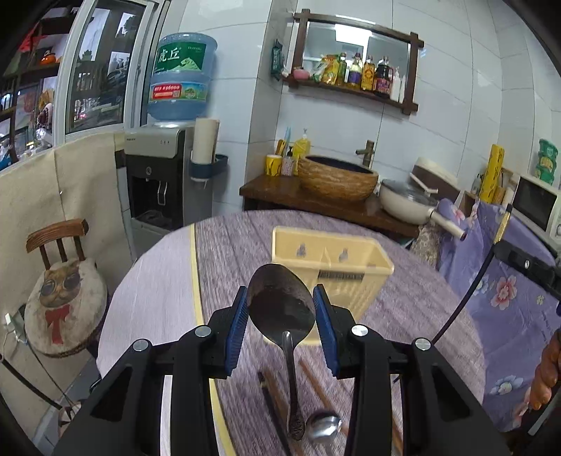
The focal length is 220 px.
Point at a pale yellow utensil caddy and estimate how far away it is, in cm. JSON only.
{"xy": [322, 255], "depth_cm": 28.2}
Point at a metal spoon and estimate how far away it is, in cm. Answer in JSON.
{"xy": [279, 301], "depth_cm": 10.7}
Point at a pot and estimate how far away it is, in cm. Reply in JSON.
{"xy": [402, 201], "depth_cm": 74.3}
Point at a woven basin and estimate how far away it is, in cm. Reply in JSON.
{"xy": [332, 178], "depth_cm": 80.0}
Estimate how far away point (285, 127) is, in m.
1.136
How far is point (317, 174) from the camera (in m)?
0.825
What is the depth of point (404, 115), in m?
0.928
